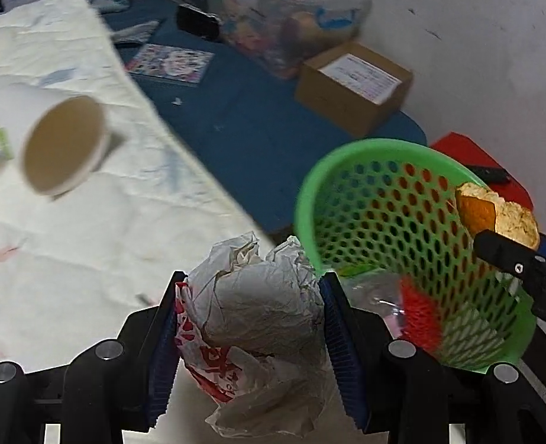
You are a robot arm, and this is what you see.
<question>How far is the point at (113,311) from where the picture was taken? Don't use digits.</question>
<answer>nineteen centimetres</answer>
<question>From this vantage point, how far off is the point at (280,337)? Don't use digits.</question>
<answer>ten centimetres</answer>
<question>What's the distance from my viewpoint to the point at (215,53)? Don't use digits.</question>
<answer>ninety-three centimetres</answer>
<question>Distance from the point at (142,372) to the point at (215,53)? Don't use digits.</question>
<answer>one hundred one centimetres</answer>
<question>Give me the depth of the point at (142,372). Don't use digits.</question>
<answer>seven centimetres</answer>
